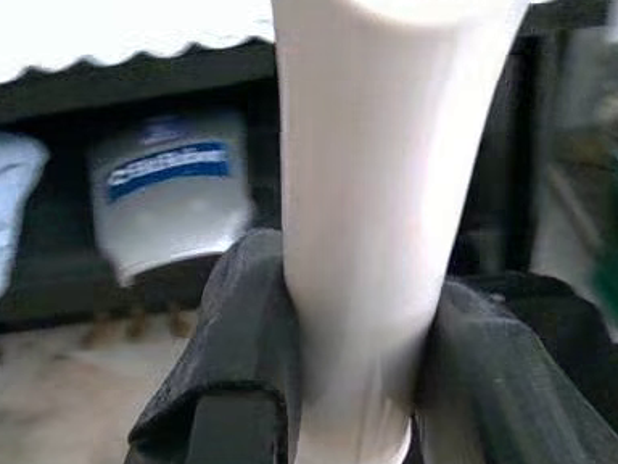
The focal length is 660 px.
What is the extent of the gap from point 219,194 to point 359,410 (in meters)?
0.636

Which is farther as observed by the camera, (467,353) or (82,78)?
(82,78)

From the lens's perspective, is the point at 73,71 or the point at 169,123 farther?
the point at 169,123

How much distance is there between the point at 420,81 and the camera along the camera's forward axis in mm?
61

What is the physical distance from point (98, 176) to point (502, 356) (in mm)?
750

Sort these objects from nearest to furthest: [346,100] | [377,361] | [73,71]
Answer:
[346,100] < [377,361] < [73,71]

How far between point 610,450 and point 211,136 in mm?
734

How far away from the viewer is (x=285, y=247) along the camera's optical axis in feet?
0.272

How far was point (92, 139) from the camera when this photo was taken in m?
0.812

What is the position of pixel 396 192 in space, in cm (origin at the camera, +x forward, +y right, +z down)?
(6.8, 0.9, -0.4)

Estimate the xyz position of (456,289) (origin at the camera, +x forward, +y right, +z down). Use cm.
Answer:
(8.9, 2.0, 0.8)

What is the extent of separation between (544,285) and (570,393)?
85.9 cm

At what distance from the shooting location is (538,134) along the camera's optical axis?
84.1 centimetres

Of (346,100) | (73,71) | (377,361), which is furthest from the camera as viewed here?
(73,71)

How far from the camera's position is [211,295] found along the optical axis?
0.304 ft

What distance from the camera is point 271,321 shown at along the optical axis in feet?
0.263

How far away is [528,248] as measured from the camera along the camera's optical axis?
95.7cm

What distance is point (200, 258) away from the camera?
2.213ft

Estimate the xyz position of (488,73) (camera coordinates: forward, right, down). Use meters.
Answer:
(0.063, 0.017, -0.015)

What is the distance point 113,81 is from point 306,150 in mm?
631

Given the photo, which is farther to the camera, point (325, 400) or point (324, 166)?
point (325, 400)

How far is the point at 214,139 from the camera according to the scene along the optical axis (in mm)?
767
